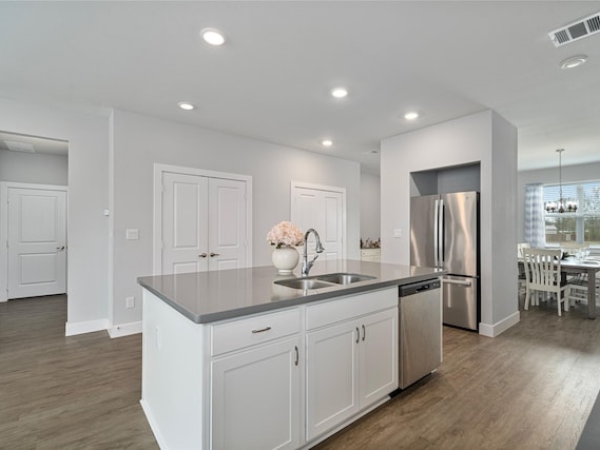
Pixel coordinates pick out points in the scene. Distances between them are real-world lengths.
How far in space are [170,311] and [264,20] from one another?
1.96 m

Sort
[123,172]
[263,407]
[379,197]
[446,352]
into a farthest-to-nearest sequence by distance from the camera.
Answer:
[379,197], [123,172], [446,352], [263,407]

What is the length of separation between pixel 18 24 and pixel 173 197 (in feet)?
7.27

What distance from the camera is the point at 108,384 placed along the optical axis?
8.60 feet

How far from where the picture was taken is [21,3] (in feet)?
6.70

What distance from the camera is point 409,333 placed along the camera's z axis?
231cm

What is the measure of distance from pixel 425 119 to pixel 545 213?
5460mm

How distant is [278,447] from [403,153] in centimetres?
405

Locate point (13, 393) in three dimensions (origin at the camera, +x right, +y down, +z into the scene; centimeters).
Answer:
(-223, 131, 250)

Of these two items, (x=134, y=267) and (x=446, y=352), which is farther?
(x=134, y=267)

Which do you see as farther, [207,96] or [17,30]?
[207,96]

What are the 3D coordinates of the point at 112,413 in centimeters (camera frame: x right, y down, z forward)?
(-130, 131, 220)

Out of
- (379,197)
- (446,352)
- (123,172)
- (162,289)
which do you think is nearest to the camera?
(162,289)

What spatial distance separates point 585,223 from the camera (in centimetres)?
672

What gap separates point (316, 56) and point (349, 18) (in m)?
0.51

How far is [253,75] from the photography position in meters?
2.90

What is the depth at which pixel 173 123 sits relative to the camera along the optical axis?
4.23 m

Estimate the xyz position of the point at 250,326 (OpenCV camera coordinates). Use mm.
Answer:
(-233, 480, 1484)

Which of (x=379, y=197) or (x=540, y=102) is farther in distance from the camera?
(x=379, y=197)

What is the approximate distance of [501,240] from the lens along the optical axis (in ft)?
12.5

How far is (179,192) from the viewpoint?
4.24m

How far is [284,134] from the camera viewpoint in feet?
15.5

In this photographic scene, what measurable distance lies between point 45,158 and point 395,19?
6779mm
